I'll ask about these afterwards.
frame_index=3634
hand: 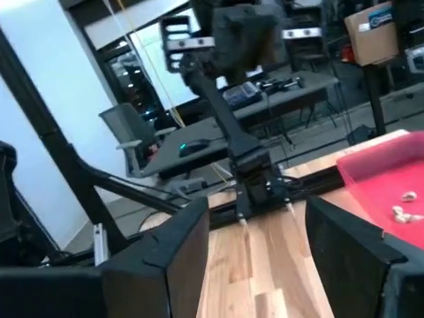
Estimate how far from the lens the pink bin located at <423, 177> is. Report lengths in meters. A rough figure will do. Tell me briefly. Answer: Maybe 0.51m.
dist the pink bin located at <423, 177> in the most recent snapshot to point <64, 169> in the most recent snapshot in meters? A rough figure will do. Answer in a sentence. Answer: It comes to 0.72m.
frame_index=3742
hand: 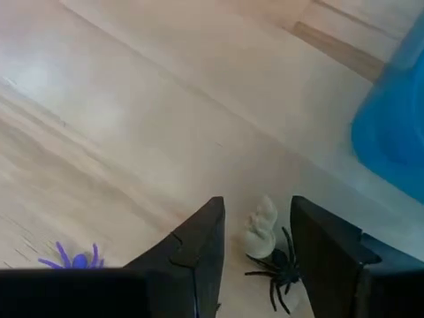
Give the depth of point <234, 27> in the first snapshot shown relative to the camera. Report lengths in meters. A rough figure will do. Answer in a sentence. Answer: That's 0.29m.
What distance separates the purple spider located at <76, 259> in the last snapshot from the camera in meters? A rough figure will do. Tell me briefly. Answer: Looks like 0.14m.
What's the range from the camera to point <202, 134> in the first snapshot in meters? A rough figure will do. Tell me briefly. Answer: 1.25m from the camera.
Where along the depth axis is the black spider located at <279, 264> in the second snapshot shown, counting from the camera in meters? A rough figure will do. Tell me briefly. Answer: 0.12m, roughly.
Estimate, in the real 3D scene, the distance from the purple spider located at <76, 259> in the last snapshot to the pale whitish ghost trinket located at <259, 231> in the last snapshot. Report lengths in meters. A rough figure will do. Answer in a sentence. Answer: It comes to 0.09m.
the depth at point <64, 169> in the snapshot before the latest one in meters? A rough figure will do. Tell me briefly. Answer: Close to 0.63m.
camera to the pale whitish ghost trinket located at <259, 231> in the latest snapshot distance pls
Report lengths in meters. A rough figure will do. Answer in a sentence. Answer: The pale whitish ghost trinket located at <259, 231> in the latest snapshot sits about 0.13m away.
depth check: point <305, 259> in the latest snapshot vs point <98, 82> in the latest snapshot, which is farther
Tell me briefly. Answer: Point <98, 82> in the latest snapshot, I'd say.
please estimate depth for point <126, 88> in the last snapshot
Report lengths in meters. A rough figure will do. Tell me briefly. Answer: 0.14m.
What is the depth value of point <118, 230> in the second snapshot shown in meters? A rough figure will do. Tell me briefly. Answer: Somewhere near 0.14m.
